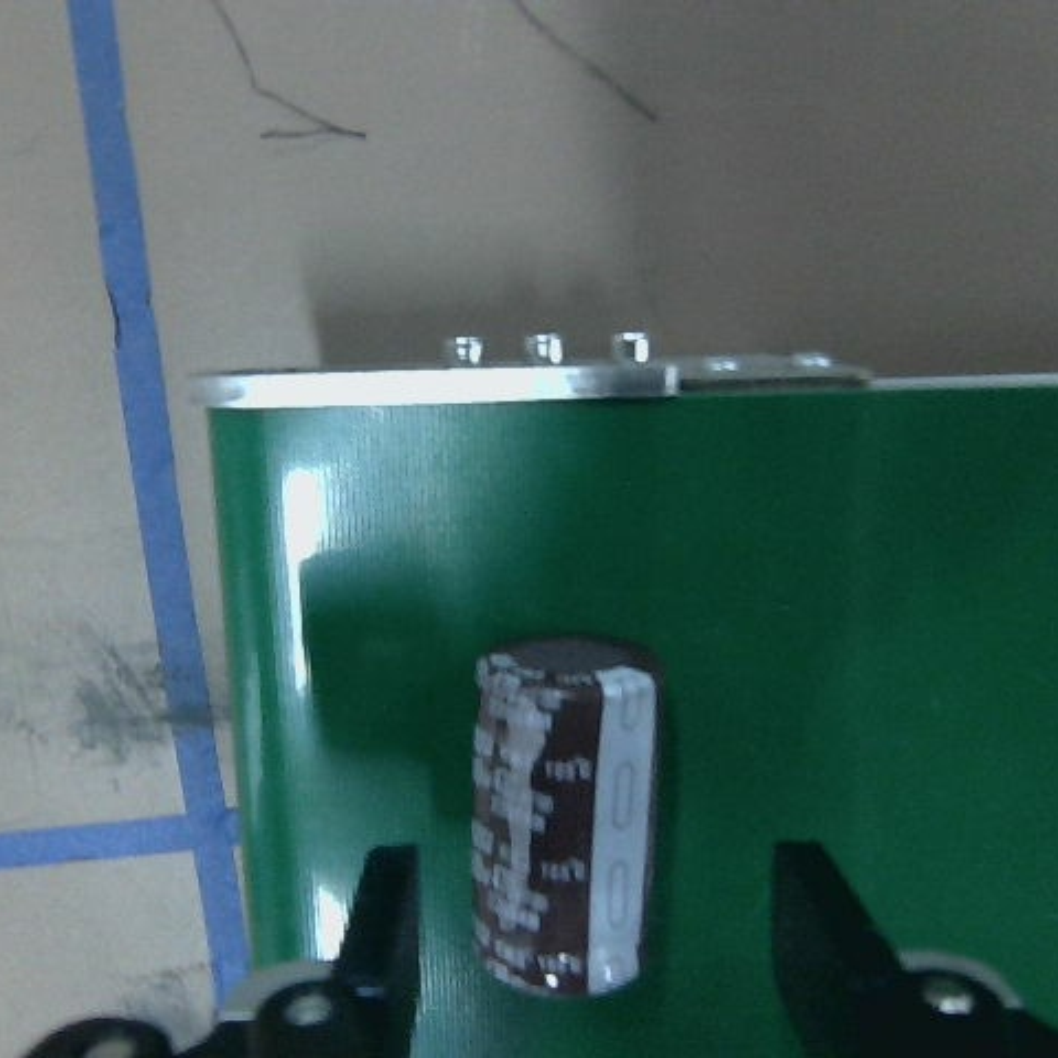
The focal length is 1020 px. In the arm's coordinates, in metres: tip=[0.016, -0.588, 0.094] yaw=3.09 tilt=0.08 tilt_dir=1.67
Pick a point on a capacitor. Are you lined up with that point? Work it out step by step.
Capacitor: pixel (567, 715)
Spot straight below the gripper: (583, 846)
Offset right in the picture ≈ -0.002 m
Offset up in the picture ≈ 0.024 m
Picture right, in the arm's axes = (cos(yaw), sin(yaw)) = (cos(3.09), sin(3.09)) = (-0.999, 0.052)
Picture up, in the arm's axes = (-sin(yaw), cos(yaw)) = (-0.052, -0.999)
Move = offset right × picture right + offset up × picture up = -0.002 × (-0.999, 0.052) + 0.024 × (-0.052, -0.999) = (0.001, -0.024) m
Target = tip + move = (0.016, -0.588) + (0.001, -0.024) = (0.017, -0.612) m
Length of the move = √(0.001² + (-0.024)²) = 0.024 m
Lined up (within 0.02 m)? 0.024 ≥ 0.02, so no
